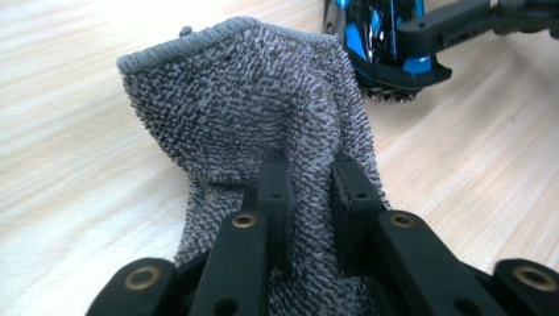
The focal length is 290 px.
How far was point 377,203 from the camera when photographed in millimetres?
70

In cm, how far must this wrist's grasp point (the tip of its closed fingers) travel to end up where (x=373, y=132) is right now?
7.9

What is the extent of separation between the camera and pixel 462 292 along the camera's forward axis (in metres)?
0.047

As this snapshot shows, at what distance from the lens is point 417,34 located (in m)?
0.145

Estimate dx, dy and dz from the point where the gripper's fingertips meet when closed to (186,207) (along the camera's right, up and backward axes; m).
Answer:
(-0.054, -0.016, -0.022)

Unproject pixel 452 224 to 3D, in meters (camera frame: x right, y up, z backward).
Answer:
(0.096, -0.037, -0.158)

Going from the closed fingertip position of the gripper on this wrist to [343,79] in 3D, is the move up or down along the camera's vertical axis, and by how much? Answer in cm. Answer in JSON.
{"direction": "up", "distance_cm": 3.5}

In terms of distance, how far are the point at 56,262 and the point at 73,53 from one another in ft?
0.362

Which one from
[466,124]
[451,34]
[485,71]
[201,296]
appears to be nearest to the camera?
[201,296]

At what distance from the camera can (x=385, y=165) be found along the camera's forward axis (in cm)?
16.5

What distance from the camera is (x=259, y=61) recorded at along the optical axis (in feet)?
0.278

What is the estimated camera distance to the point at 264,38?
0.279ft

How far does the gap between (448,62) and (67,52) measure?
0.248 m

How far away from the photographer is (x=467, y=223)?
160 millimetres

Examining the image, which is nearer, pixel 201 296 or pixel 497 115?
pixel 201 296

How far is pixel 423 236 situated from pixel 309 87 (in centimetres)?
5.2

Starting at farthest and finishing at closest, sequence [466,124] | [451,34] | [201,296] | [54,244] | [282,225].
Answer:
[466,124] → [451,34] → [54,244] → [282,225] → [201,296]

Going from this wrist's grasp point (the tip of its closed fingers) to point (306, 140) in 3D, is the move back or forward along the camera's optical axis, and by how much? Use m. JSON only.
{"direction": "back", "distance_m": 0.027}

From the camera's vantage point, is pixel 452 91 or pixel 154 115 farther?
pixel 452 91

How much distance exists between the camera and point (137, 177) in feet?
0.449

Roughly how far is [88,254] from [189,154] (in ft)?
0.237

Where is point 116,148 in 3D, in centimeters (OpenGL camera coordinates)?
(-8.0, 0.5, -14.0)

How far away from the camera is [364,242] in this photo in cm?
7.3

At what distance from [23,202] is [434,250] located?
0.158 meters

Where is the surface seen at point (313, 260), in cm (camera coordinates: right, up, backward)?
(0.9, -2.8, -7.9)

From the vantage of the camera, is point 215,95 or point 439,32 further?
point 439,32

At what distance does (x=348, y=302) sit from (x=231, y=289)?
4.3cm
